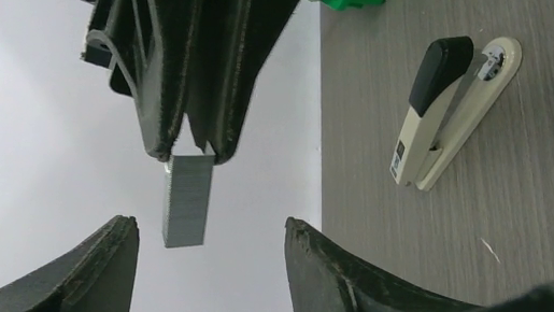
How far is the stapler at (459, 83) from where the picture was taken, in millimetres? Write numbers in words. three hundred thirty-five millimetres
Estimate the left/right move needed to align the gripper with the stapler at (459, 83). [millimetres] Write numbers in words. one hundred ninety-seven millimetres right
